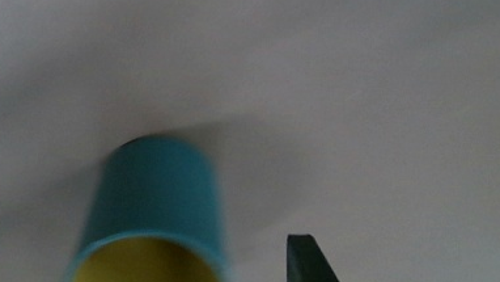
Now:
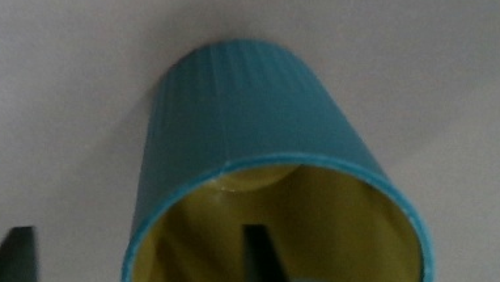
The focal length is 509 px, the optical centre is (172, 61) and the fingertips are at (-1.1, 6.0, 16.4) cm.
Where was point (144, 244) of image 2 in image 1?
[79, 266]
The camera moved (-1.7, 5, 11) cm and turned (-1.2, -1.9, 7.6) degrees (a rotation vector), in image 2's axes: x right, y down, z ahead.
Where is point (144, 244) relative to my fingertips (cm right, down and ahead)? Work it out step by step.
Match in image 1: (79, 266)
Lens distortion: small, but the point shifts too little to triangulate reliably
Depth ≈ 14.9 cm
Right of the camera = (x - centre x) · depth / focal length = (144 - 172) · 14.9 / 509 = -0.8 cm
Down from the camera = (y - centre y) · depth / focal length = (244 - 61) · 14.9 / 509 = 5.4 cm
Offset = (right, down, depth) - fingertips = (-0.8, 5.4, 14.9) - (-1.1, 6.0, 16.4) = (0.3, -0.6, -1.5) cm
Between the fingers? yes
